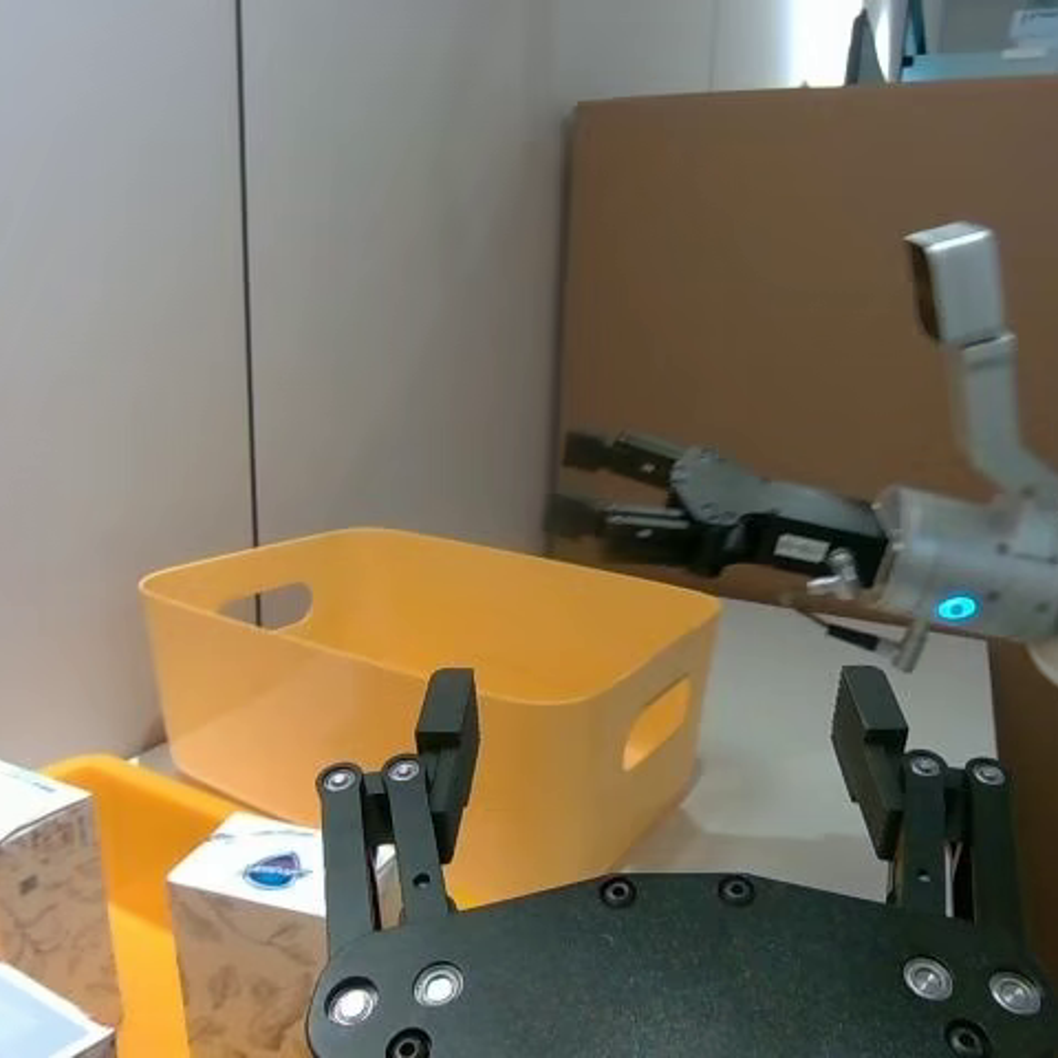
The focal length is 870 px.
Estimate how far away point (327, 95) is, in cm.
60.0
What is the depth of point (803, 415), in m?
0.856
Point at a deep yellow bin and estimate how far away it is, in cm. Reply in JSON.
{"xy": [589, 660], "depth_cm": 57.7}
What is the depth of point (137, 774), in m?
0.374
